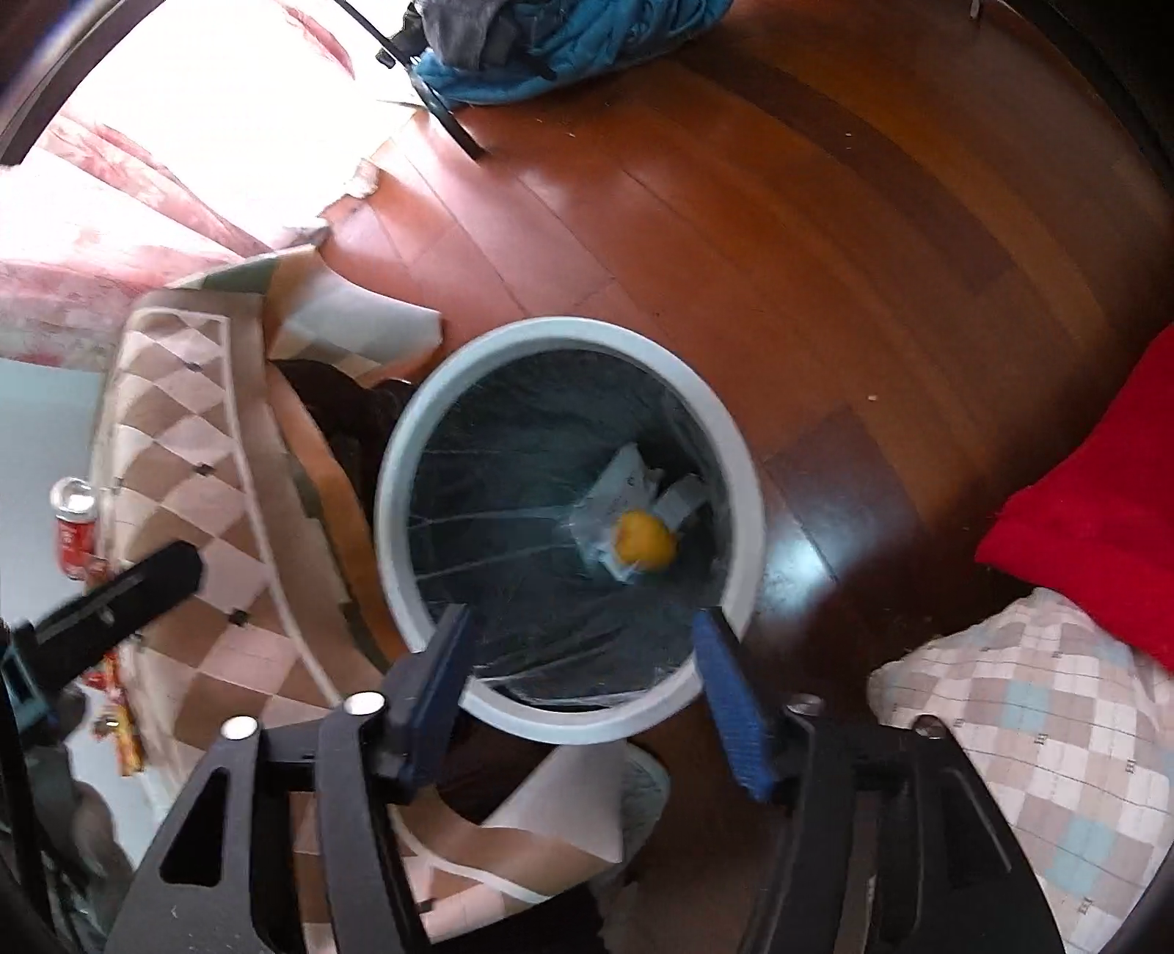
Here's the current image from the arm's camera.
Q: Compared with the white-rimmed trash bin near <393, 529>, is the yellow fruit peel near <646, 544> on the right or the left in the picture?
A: right
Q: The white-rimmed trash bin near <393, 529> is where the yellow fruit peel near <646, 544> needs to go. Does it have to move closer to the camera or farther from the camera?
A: closer
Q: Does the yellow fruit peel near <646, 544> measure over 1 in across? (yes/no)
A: yes
